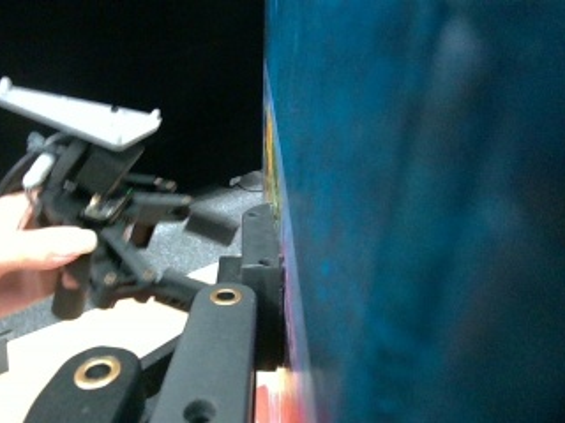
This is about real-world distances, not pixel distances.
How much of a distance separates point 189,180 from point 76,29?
2.308 ft

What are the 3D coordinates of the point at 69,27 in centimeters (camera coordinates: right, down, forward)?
(-58.0, -50.3, 99.9)

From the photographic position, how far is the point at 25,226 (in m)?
0.226

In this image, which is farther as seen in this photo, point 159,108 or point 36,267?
point 159,108

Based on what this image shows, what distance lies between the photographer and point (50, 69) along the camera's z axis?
3.374ft

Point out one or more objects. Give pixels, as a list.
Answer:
- cover [456, 219]

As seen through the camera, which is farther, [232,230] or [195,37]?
[195,37]

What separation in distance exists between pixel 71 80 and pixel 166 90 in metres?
0.303

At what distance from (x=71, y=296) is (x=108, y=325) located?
165mm

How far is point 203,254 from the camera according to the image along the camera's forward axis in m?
1.409

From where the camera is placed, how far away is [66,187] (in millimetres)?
224

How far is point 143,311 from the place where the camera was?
1.417ft

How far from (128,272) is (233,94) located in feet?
4.337

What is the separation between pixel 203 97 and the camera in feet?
4.530

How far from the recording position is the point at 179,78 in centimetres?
128.1

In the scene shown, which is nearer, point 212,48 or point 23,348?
point 23,348

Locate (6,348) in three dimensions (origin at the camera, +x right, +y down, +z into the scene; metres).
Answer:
(-0.294, 0.146, 0.385)

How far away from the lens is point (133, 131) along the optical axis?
219mm
